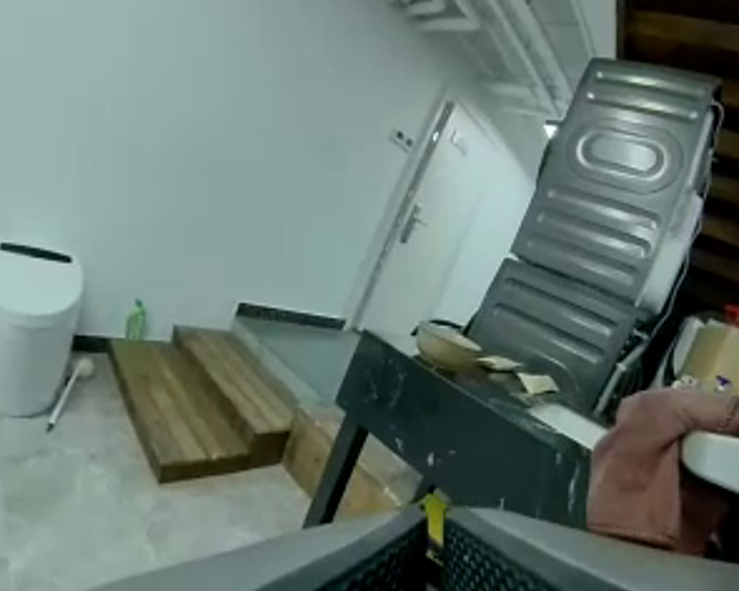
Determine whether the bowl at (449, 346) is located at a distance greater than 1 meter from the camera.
no
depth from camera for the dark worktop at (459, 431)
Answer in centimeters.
50.9
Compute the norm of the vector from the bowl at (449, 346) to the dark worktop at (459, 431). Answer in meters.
0.138
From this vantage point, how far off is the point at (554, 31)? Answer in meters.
2.163
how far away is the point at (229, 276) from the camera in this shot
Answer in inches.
89.1
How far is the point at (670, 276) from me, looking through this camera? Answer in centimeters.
99.2
